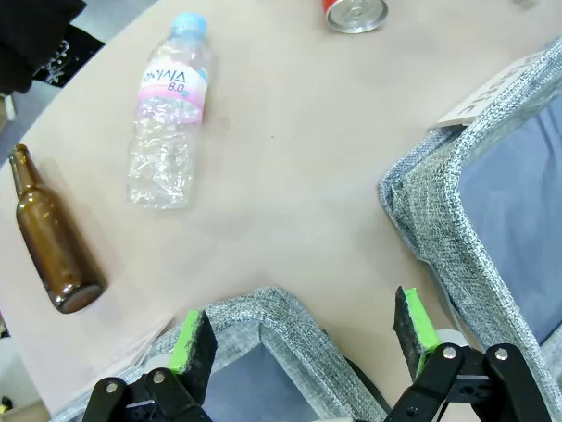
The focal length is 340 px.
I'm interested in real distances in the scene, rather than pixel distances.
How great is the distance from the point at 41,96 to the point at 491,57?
1.787 metres

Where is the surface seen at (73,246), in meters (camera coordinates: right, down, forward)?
(-0.187, 0.031, 0.262)

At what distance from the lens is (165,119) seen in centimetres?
24.0

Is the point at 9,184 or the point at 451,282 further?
the point at 9,184

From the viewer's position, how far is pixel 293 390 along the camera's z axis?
23.4cm

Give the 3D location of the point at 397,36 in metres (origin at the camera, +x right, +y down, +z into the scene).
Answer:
(0.102, -0.154, 0.257)

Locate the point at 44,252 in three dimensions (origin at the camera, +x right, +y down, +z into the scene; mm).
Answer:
(-211, 35, 247)

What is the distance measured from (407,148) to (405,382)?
183 millimetres

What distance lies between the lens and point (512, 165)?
22.3cm

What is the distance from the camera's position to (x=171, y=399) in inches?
3.24

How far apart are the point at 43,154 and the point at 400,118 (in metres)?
0.372

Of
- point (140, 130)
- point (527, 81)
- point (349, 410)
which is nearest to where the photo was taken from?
point (527, 81)

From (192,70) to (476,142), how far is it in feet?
0.676

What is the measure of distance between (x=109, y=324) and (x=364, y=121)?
28.6cm

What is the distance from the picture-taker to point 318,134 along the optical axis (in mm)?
259

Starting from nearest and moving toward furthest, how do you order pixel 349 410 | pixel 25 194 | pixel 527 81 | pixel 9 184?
1. pixel 527 81
2. pixel 349 410
3. pixel 25 194
4. pixel 9 184

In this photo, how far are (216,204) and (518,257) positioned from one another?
246mm

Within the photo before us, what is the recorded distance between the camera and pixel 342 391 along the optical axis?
169 mm

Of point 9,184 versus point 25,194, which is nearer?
point 25,194

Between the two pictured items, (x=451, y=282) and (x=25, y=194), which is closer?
(x=451, y=282)

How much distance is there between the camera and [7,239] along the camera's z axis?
312mm

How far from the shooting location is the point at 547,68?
0.124 metres

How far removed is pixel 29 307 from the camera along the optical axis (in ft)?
0.966
